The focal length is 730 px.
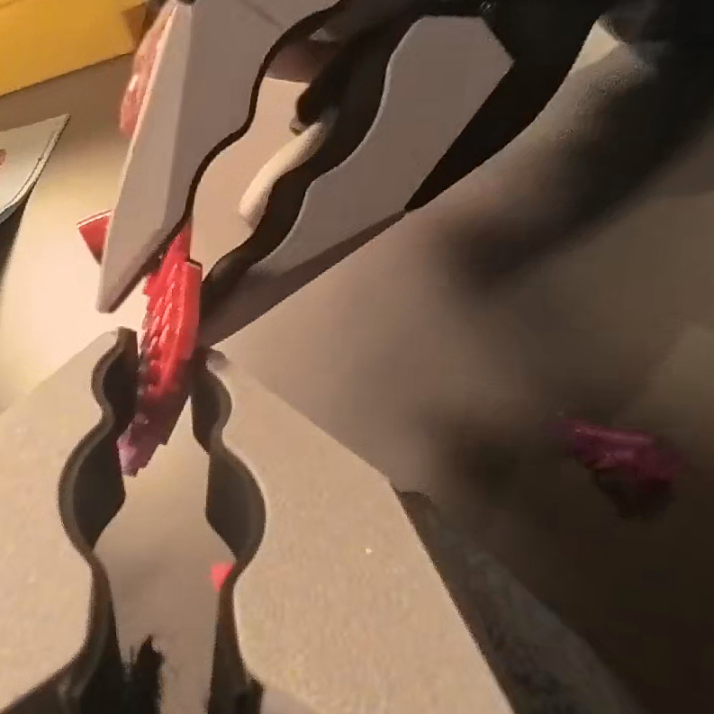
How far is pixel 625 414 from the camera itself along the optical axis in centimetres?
20.6

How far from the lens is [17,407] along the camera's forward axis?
10.2 centimetres

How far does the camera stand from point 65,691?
0.202 ft

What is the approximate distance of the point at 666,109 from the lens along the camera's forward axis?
0.285 meters

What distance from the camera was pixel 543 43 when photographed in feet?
0.611

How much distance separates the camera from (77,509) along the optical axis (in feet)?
0.281

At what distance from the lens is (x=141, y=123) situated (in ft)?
0.498

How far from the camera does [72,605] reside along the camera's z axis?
0.232 feet
